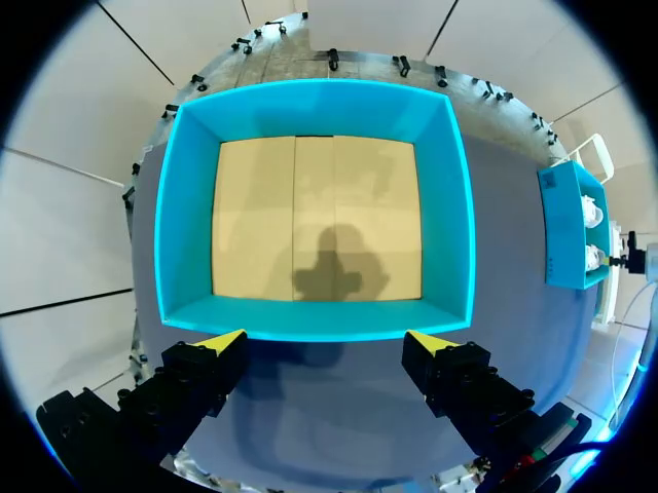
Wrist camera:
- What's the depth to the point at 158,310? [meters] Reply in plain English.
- The camera is 0.341m from the point at 158,310.
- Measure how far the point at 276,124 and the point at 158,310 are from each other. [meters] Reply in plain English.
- Roughly 0.425m in a straight line.
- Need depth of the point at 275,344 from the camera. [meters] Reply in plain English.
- Roughly 0.342m from the viewpoint.
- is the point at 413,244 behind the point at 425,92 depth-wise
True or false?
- True.
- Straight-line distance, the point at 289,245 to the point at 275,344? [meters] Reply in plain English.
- Close to 0.171m.
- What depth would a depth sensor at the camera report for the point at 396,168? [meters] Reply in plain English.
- About 0.339m.
